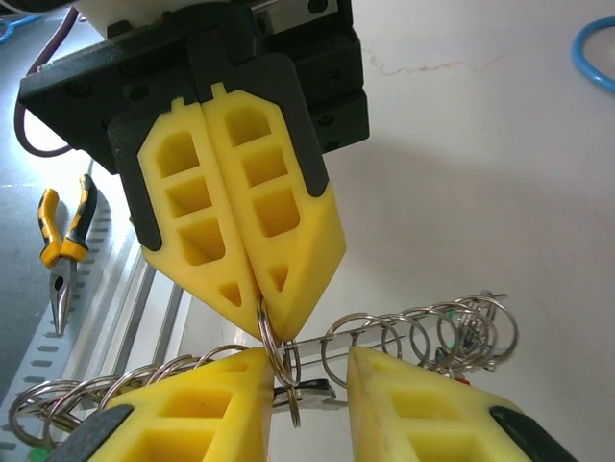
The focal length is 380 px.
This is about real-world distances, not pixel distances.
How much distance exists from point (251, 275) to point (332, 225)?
0.94 inches

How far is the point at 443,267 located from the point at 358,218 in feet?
0.248

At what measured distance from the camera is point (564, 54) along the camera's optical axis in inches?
14.66

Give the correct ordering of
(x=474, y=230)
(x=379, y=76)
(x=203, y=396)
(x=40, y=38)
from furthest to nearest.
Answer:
(x=40, y=38) > (x=379, y=76) > (x=474, y=230) > (x=203, y=396)

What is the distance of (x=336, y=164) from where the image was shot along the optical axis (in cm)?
34.5

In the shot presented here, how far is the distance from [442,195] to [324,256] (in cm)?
24.1

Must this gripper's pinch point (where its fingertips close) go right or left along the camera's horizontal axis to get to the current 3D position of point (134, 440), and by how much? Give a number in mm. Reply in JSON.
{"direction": "left", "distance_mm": 27}

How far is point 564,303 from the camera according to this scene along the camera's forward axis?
0.248 meters

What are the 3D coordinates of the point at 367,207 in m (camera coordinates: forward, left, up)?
(0.314, -0.051, 0.020)

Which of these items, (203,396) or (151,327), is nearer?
(203,396)

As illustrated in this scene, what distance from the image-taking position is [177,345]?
27.7cm

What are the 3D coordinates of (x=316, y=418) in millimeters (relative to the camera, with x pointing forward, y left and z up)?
(236, -7, -117)

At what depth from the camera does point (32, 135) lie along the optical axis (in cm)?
44.5

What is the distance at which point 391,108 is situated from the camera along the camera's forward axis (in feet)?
1.221

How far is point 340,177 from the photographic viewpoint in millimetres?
336

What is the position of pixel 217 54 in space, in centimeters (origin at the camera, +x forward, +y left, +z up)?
(10.3, 2.4, 4.8)

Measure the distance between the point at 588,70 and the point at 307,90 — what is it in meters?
0.343

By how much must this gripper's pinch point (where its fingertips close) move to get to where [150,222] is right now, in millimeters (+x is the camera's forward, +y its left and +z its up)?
(2, 41, 36)

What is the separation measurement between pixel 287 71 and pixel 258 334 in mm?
67

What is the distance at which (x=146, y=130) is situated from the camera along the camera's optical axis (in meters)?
0.100

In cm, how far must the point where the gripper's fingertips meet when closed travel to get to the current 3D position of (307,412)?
16.6

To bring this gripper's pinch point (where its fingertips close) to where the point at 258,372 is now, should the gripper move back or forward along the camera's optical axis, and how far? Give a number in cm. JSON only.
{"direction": "back", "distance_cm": 1.8}

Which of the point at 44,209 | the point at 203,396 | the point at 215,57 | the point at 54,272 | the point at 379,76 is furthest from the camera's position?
the point at 379,76

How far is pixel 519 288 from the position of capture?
0.848 ft

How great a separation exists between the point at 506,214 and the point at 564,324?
8.9cm

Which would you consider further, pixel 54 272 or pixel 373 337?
pixel 54 272

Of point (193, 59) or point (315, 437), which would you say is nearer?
point (193, 59)
